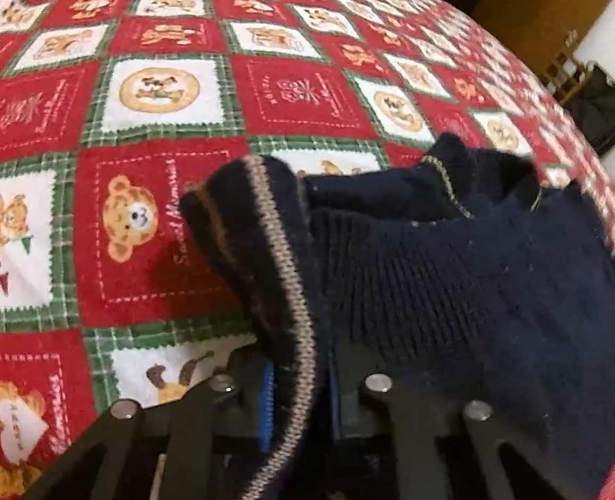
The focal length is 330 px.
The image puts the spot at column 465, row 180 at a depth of 20.8 centimeters.
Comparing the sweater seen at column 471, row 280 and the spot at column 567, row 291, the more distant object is the spot at column 567, row 291.
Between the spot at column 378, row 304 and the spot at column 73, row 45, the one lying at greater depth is the spot at column 73, row 45.
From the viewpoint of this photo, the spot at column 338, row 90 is 23.0 centimeters away.
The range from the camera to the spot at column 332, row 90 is 22.7 centimeters.
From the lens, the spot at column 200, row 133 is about 16.4 centimeters away.
